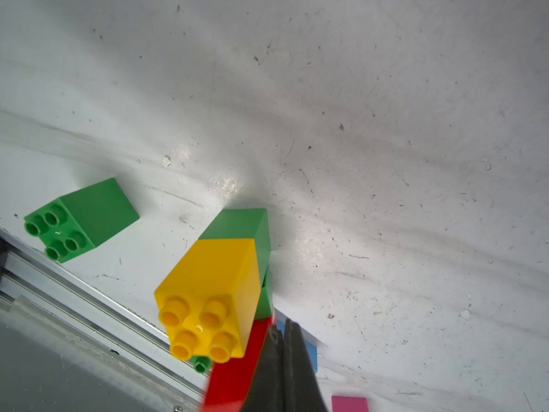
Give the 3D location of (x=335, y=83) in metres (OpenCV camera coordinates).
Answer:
(0.033, -0.061, 0.123)

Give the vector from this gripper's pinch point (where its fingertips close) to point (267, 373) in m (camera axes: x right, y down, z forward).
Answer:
(-0.007, -0.004, -0.026)

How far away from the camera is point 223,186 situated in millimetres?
154

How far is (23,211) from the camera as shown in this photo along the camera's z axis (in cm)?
18.5

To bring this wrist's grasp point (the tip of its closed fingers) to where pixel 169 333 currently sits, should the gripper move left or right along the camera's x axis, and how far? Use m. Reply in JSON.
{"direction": "left", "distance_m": 0.046}

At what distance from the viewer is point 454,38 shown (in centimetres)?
10.9

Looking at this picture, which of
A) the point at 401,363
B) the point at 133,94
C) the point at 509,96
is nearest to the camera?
the point at 509,96

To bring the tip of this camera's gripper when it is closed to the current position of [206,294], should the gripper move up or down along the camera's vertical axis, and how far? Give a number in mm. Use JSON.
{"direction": "up", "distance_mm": 21}

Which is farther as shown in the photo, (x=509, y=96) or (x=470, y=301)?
(x=470, y=301)

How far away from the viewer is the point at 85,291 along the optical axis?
8.21 inches

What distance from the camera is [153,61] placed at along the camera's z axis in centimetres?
13.3

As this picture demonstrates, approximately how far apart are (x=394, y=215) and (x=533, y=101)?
0.085m

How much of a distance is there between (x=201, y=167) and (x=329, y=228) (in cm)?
9.1

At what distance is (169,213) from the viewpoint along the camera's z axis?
0.167m

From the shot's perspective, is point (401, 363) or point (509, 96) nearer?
point (509, 96)

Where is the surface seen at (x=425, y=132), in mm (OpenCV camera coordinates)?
(84, -38, 125)

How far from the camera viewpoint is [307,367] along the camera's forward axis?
70 mm

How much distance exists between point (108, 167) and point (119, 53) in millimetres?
66

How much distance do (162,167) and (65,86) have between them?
70 mm

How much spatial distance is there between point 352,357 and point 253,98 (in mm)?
201

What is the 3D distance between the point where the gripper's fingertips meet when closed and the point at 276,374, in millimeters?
26

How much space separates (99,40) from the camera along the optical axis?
5.25 inches

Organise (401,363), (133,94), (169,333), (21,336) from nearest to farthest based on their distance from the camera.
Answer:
(169,333) → (133,94) → (401,363) → (21,336)

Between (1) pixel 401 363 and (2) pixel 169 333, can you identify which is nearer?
(2) pixel 169 333

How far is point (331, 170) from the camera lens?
0.140 m

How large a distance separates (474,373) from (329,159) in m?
0.202

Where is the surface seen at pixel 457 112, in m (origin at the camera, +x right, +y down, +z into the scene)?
(0.098, -0.046, 0.119)
